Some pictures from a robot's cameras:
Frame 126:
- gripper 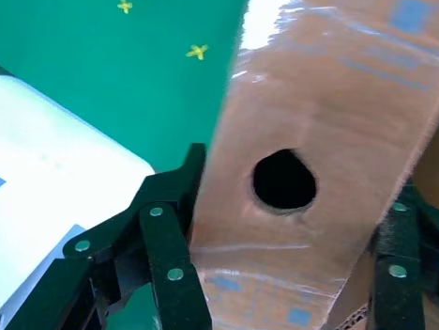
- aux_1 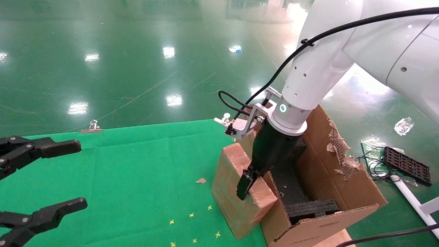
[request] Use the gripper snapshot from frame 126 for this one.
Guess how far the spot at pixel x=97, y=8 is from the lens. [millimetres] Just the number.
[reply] 370
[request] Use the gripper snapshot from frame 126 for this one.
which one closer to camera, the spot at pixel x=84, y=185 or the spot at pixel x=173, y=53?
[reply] spot at pixel x=173, y=53
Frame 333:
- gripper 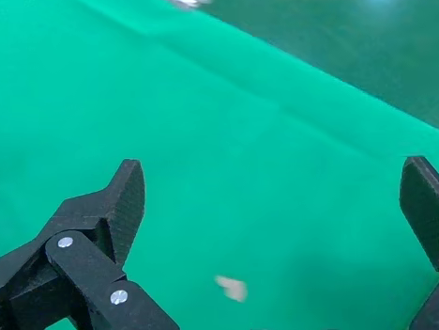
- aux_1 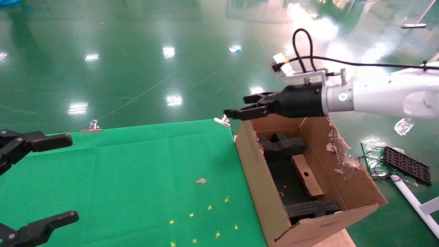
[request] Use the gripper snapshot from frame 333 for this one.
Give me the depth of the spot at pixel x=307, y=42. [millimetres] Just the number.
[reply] 544
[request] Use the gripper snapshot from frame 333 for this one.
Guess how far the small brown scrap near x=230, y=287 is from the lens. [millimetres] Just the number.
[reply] 450
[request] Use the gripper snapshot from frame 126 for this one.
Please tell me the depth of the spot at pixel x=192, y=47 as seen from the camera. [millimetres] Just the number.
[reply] 365
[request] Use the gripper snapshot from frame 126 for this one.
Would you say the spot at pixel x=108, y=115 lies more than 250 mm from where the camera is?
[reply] yes
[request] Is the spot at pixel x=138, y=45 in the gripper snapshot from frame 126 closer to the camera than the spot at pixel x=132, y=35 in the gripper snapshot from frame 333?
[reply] yes
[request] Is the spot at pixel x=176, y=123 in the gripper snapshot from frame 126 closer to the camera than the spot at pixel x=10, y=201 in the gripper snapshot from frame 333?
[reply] yes
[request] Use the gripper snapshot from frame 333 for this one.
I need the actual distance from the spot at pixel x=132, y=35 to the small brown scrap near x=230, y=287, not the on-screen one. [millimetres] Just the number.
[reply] 412
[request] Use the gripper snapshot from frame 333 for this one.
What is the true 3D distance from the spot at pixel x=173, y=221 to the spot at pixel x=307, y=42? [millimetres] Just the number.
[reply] 297
